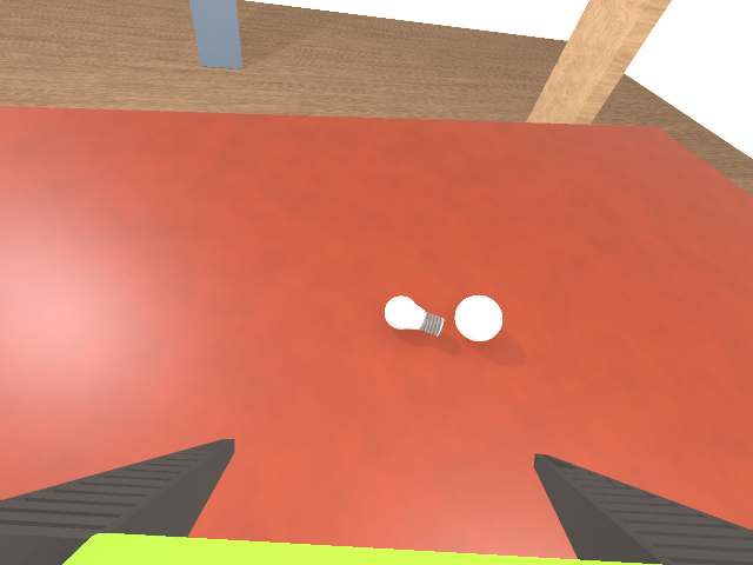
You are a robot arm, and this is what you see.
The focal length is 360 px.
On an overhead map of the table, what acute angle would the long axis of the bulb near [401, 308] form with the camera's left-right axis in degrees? 18 deg
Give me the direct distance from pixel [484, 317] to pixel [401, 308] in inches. 4.0 inches
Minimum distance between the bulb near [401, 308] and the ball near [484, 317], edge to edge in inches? 0.7 inches
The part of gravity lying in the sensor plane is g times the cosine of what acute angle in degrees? 50 deg
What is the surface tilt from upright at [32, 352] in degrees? 90 deg
